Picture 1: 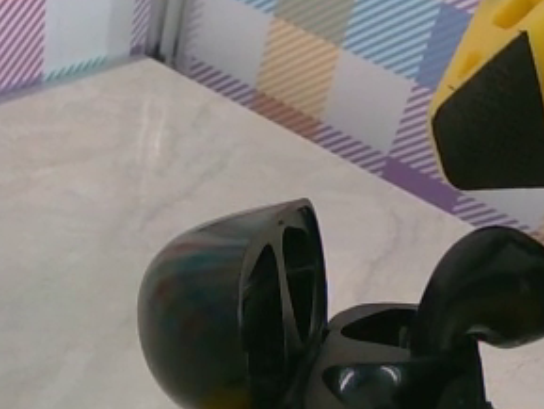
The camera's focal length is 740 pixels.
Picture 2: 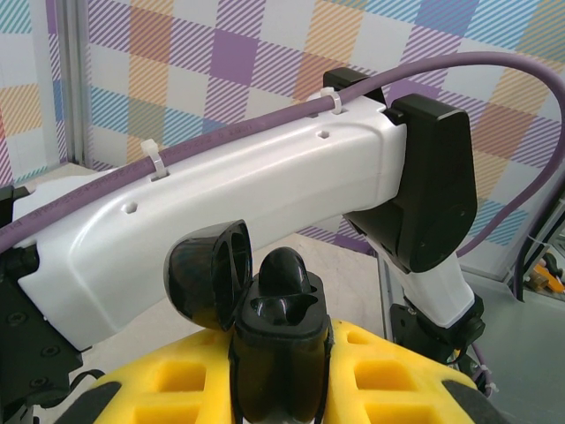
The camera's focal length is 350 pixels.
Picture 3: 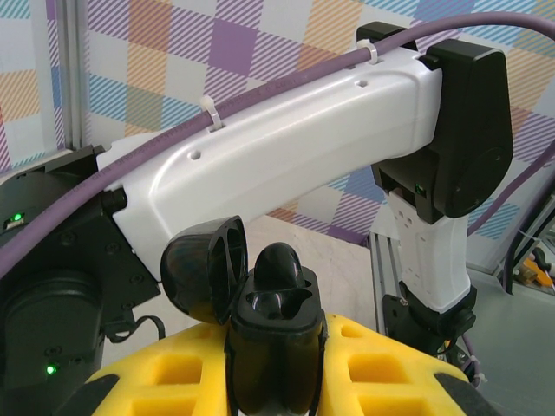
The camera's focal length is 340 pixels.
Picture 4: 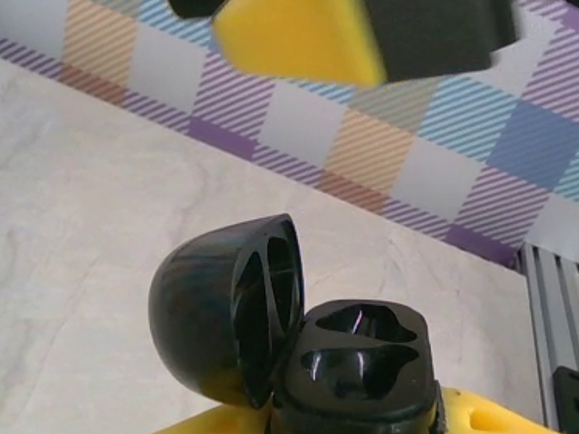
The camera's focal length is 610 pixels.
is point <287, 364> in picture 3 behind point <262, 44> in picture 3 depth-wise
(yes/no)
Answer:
No.
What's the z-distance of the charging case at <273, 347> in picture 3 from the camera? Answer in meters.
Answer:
0.071m.
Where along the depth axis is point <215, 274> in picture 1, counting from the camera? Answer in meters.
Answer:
0.072m.
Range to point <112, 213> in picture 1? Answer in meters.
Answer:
0.582m.
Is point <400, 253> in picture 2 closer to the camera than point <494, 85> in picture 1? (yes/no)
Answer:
No.
